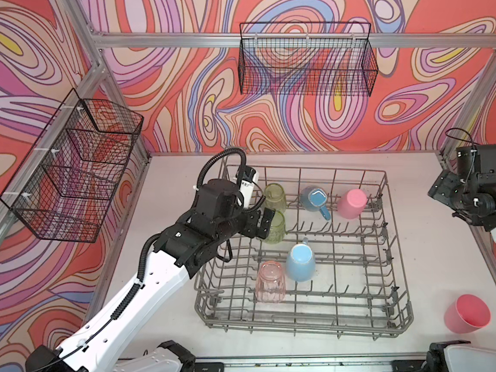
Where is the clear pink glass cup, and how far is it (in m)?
(271, 279), 0.784 m
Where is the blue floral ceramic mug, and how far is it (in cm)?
(312, 198), 89.8 cm
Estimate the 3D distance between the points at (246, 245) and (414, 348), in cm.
50.8
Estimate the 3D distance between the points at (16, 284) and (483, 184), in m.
0.93
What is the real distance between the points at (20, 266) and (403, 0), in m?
1.15
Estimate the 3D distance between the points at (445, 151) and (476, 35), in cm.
45.9
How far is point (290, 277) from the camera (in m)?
0.90
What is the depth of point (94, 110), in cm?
95.8
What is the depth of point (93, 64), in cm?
94.3
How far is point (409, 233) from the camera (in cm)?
99.8
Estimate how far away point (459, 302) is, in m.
0.77
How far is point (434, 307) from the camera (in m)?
0.88
